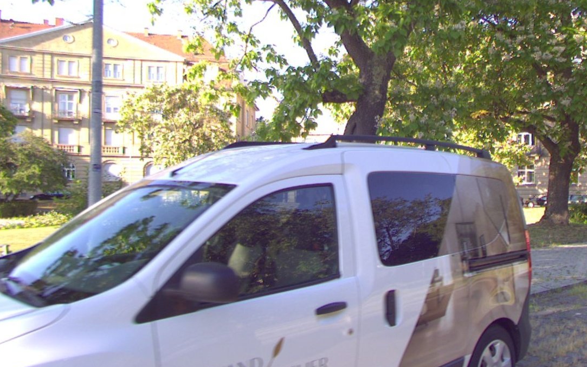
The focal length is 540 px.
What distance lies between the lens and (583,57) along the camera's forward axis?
13.6 meters

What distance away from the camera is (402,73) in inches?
542

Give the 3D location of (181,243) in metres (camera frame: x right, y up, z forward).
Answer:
(-0.67, -0.34, 3.26)

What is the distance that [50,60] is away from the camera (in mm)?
67452

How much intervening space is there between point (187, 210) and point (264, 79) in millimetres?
12022

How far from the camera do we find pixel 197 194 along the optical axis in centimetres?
249

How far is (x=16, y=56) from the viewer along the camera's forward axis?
66399 mm

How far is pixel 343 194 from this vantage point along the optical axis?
9.43 ft

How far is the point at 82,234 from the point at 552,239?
1315cm

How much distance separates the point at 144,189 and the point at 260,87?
37.9 ft

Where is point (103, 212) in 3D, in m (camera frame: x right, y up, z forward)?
(-1.00, -0.15, 2.90)

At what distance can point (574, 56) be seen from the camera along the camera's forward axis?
1491cm

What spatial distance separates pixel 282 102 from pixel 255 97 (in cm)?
305

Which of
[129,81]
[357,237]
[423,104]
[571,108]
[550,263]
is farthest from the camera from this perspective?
[129,81]

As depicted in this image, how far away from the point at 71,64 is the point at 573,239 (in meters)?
66.4

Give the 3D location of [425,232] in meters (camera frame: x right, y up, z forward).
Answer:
(0.97, -0.35, 3.88)

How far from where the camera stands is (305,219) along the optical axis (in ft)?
9.90

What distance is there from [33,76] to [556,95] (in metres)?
65.6

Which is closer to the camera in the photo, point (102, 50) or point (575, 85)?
point (102, 50)

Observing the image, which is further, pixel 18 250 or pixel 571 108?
pixel 571 108

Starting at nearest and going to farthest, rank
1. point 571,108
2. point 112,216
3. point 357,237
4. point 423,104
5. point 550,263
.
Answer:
point 112,216 → point 357,237 → point 550,263 → point 423,104 → point 571,108

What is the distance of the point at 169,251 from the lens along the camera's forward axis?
3685 millimetres

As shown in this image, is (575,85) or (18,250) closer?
(18,250)
